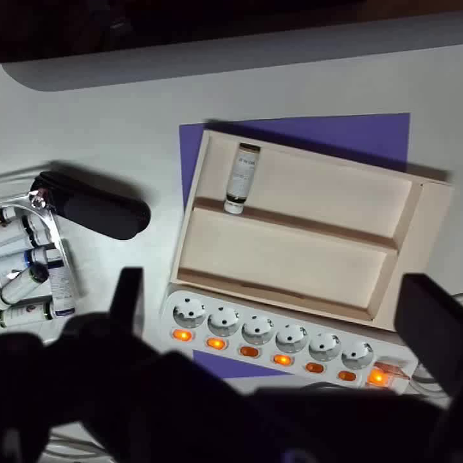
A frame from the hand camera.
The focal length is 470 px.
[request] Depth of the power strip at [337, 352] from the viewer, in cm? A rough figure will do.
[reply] Maybe 57 cm.
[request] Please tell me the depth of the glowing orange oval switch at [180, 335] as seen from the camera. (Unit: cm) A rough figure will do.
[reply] Roughly 56 cm.
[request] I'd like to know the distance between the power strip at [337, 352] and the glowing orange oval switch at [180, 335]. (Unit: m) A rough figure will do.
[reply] About 0.19 m.
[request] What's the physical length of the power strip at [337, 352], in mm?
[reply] Maybe 309 mm.
